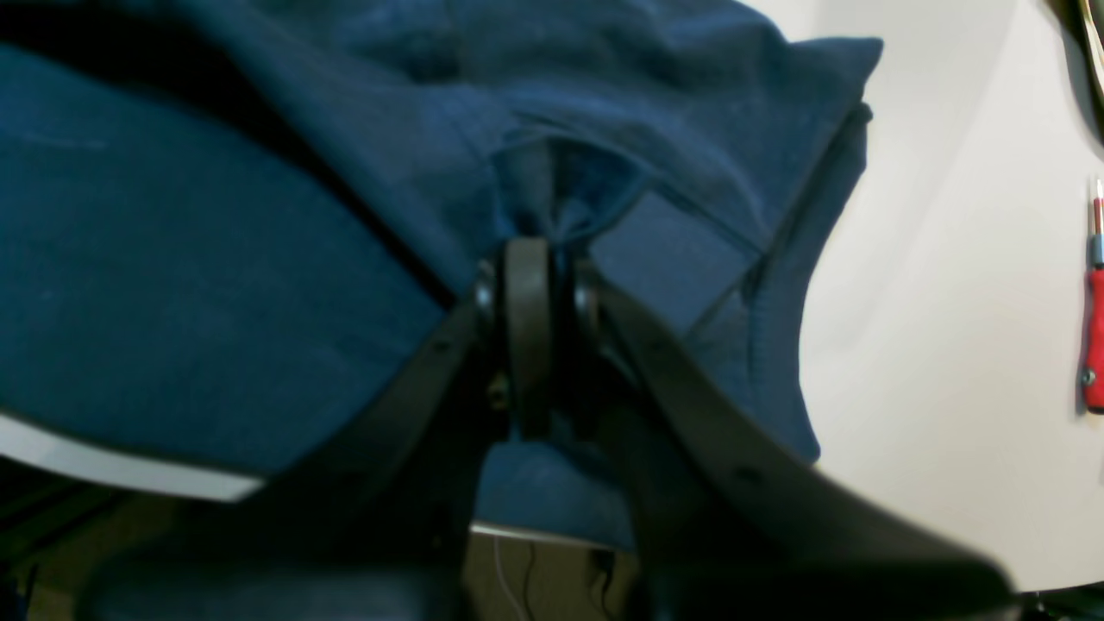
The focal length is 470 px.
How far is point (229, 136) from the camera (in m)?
0.149
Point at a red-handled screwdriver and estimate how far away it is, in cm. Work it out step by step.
Position in the image: (1094, 356)
Opposite edges: (1092, 201), (1092, 410)
Size in pixels = 410 - 201 = 209 px
Real size ≈ 11.9 cm
Depth = focal length × real size / size in pixels = 470 × 11.9 / 209 = 26.8 cm
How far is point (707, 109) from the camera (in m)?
0.181
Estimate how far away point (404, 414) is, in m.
0.068
